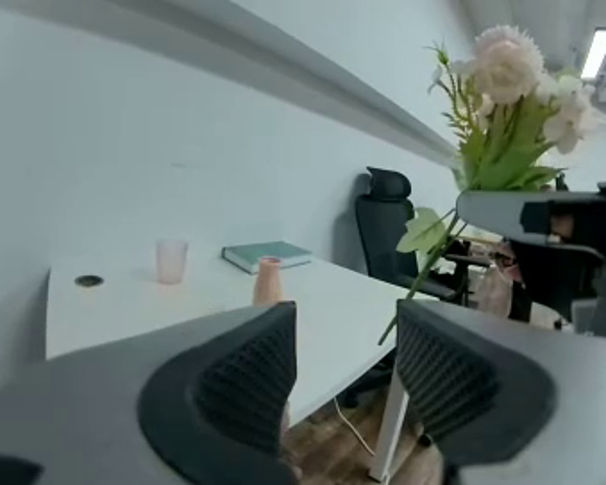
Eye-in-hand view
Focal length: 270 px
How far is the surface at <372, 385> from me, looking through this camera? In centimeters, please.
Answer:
approx. 131.1 cm
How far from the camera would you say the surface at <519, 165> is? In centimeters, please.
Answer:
approx. 15.2 cm
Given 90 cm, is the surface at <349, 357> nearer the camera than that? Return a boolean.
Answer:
true
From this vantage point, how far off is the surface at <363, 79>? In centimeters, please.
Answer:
approx. 94.7 cm
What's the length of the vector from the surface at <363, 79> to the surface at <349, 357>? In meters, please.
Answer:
approx. 0.998 m
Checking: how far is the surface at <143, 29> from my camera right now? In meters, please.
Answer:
approx. 0.531 m
